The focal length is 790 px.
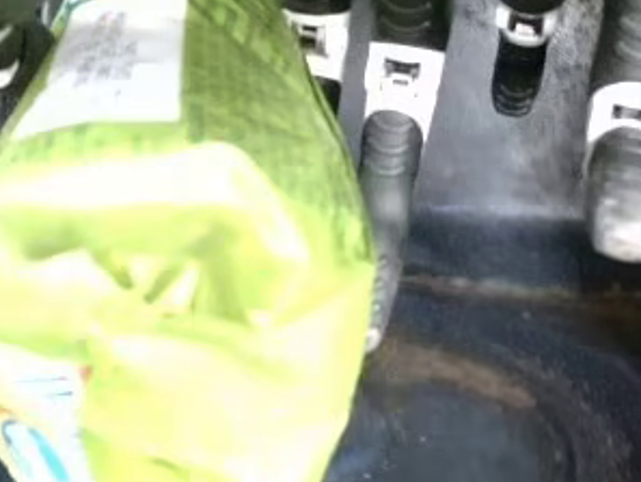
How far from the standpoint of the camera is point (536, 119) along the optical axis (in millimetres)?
312

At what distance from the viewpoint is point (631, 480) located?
152 mm

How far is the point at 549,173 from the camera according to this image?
31.5 cm

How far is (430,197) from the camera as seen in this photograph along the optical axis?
13.04 inches

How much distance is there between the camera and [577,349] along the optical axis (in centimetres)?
24.2

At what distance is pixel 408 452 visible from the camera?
180mm

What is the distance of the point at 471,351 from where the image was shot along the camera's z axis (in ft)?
0.82

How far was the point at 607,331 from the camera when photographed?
25.6cm

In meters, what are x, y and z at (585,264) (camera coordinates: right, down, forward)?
(0.105, 0.011, 0.305)

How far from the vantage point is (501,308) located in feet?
0.95
